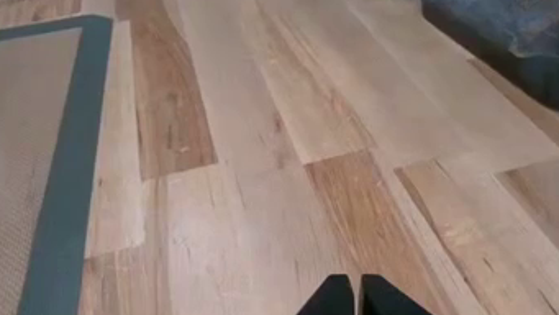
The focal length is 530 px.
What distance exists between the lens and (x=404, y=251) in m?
0.236

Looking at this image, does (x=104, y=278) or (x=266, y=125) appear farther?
(x=266, y=125)

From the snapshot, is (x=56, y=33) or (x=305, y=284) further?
(x=56, y=33)

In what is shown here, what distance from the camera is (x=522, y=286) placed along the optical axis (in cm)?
21.3

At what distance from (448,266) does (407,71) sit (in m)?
0.172

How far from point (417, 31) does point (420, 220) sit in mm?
203

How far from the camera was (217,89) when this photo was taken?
370mm

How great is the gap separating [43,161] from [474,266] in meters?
0.251

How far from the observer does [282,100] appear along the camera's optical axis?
13.76 inches

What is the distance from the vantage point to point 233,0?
0.492 m

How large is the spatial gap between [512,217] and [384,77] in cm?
14.5

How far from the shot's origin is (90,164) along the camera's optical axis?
12.45 inches

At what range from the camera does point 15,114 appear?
372 mm

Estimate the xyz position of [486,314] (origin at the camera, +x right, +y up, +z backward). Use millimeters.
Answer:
(83, -63, -205)

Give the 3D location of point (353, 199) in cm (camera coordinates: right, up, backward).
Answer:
(3.8, -2.1, -26.8)

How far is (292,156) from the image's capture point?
0.301 metres

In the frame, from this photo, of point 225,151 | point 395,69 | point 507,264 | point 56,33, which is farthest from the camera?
point 56,33

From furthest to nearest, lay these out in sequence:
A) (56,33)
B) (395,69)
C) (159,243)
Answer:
1. (56,33)
2. (395,69)
3. (159,243)

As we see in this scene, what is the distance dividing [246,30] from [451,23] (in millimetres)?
159

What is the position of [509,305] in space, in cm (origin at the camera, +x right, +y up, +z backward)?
(9.3, -6.0, -20.7)

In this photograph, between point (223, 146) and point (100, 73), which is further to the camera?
point (100, 73)

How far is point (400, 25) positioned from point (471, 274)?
0.249m

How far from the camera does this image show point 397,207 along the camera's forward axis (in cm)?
25.9
